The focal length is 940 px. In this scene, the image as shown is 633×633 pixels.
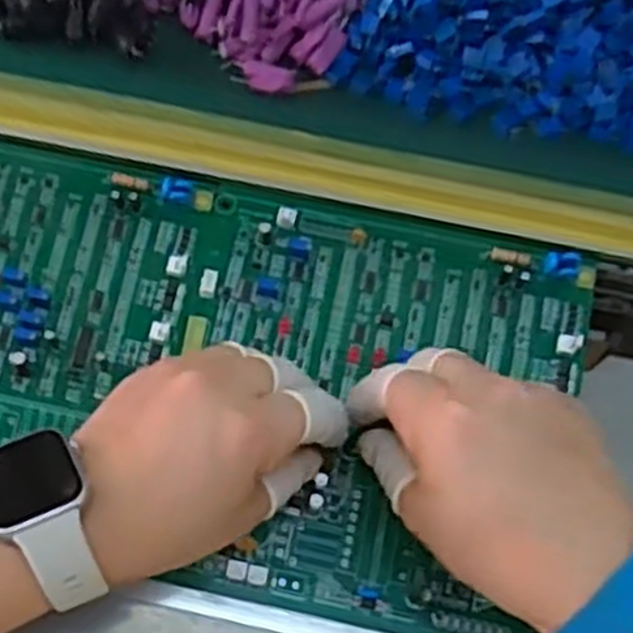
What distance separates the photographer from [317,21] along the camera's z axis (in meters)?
0.47

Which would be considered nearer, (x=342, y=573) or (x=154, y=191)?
(x=342, y=573)

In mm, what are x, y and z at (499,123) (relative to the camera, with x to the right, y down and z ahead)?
(83, -87, 468)

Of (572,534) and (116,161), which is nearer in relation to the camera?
(572,534)

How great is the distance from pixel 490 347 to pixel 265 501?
0.14m

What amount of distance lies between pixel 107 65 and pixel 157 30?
0.03m

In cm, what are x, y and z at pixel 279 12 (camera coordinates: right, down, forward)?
(-2.0, -14.3, 47.7)

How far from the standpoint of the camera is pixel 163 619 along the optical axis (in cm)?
36.7

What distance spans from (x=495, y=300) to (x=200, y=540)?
0.624 ft

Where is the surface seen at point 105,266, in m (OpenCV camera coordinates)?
(-0.099, -0.022, 0.437)

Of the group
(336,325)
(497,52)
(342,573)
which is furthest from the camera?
(497,52)

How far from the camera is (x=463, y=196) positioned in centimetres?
45.6

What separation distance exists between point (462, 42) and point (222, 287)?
0.17 m

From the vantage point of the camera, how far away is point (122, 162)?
454mm

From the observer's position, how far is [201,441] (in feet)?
1.05

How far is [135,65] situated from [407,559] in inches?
10.55

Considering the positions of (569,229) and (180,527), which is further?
(569,229)

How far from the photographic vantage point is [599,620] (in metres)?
0.31

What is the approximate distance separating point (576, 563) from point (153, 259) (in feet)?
0.76

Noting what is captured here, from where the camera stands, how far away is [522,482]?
12.65 inches

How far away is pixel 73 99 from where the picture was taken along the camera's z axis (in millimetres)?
451

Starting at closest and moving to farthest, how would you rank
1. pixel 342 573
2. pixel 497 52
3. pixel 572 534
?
pixel 572 534 → pixel 342 573 → pixel 497 52

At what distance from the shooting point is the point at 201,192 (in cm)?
45.3
